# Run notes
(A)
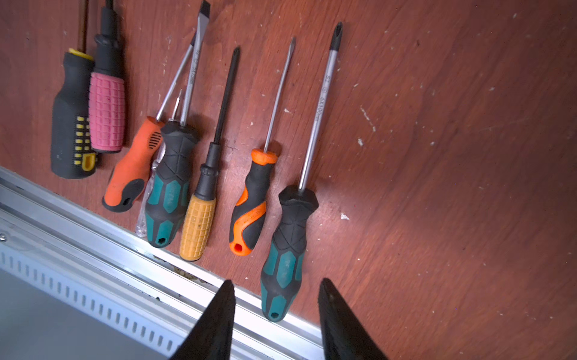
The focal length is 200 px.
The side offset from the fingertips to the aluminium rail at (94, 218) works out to 19cm to the left.
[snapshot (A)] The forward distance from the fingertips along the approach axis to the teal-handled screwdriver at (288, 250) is 5cm.
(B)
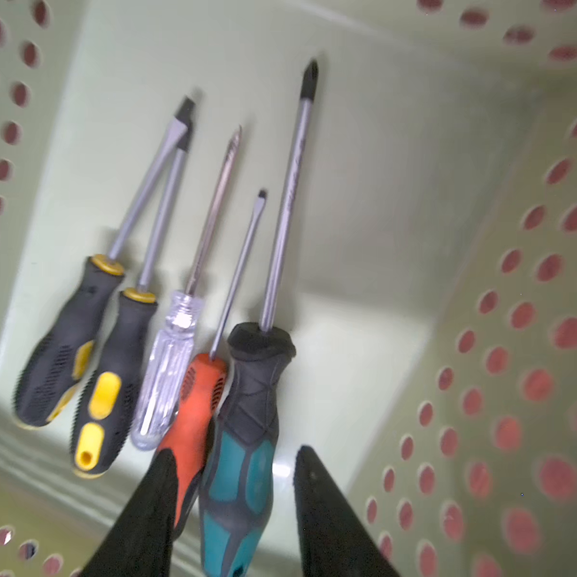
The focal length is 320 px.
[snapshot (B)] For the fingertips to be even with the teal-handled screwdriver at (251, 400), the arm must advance 4cm.
